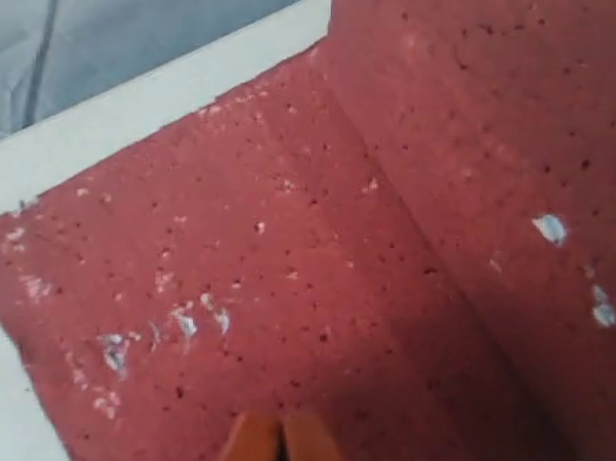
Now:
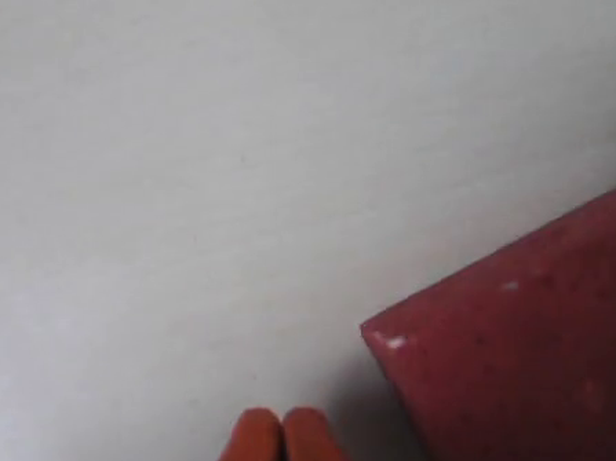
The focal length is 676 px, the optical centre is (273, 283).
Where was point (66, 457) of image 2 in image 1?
out of view
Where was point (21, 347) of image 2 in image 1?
out of view
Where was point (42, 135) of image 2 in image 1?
out of view
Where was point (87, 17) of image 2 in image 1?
out of view
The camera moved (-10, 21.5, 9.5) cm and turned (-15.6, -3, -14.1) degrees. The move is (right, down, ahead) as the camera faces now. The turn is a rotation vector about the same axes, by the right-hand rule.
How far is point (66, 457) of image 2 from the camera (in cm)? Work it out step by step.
Match in image 1: out of view, so can't triangulate
Depth by eye ≈ 14.9 cm
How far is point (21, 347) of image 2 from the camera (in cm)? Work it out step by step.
Match in image 1: out of view, so can't triangulate
Depth by eye ≈ 14.9 cm
